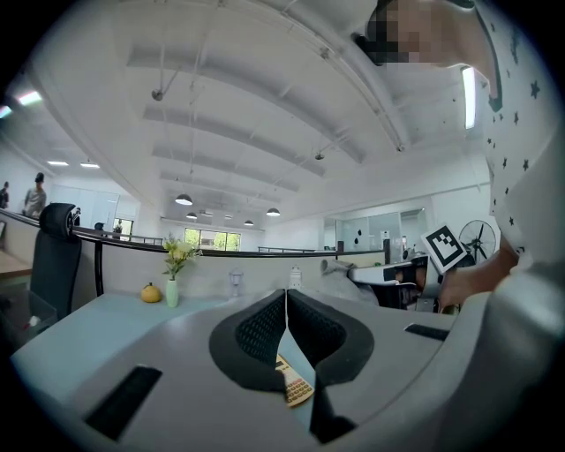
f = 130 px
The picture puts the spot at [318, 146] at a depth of 3.2m.
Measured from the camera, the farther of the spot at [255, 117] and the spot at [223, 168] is the spot at [223, 168].
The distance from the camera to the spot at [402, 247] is 3.4m.
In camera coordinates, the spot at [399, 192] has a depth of 2.5m.
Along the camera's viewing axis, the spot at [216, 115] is 2.3m out.
